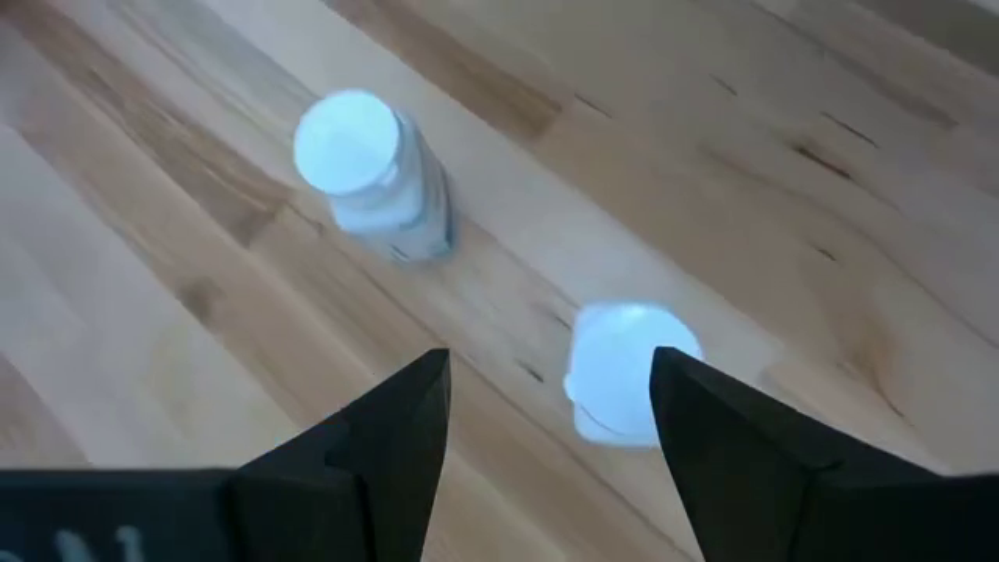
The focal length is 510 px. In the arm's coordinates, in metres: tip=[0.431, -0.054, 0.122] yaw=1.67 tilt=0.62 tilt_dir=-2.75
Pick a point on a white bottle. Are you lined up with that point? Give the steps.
White bottle: pixel (632, 375)
Spot straight below the gripper: (572, 382)
Gap right in the picture ≈ 0.018 m
Gap up in the picture ≈ 0.001 m
Picture right, in the arm's axes = (cos(yaw), sin(yaw)) = (cos(1.67), sin(1.67)) = (-0.099, 0.995)
Picture up, in the arm's axes = (-sin(yaw), cos(yaw)) = (-0.995, -0.099)
Move = gap right · picture right + gap up · picture up = 0.018 · (-0.099, 0.995) + 0.001 · (-0.995, -0.099) = (-0.003, 0.018) m
Goal = tip + move = (0.431, -0.054) + (-0.003, 0.018) = (0.428, -0.036) m
Length of the move = √((-0.003)² + 0.018²) = 0.018 m
Lined up (within 0.02 m)? 0.018 < 0.02, so yes
